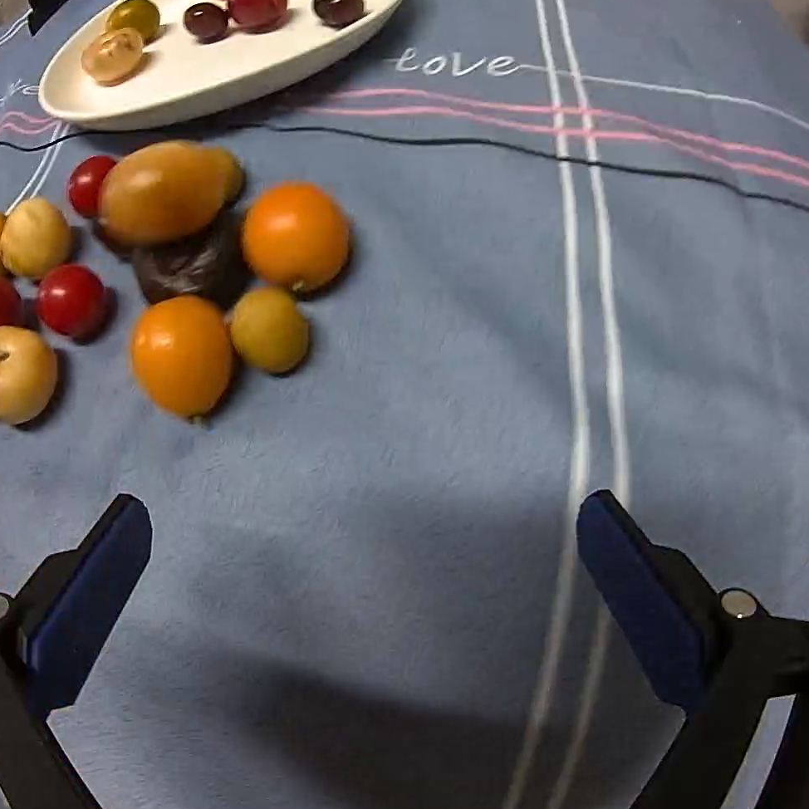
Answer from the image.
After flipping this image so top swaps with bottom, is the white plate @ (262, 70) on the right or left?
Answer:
Left.
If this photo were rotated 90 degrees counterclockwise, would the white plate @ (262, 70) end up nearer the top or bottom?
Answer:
Bottom.
